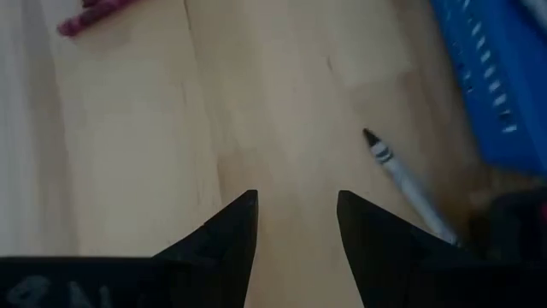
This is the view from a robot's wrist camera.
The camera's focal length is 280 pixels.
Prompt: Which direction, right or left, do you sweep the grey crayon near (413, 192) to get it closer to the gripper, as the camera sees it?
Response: Left.

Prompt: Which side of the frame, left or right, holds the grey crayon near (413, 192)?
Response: Right.

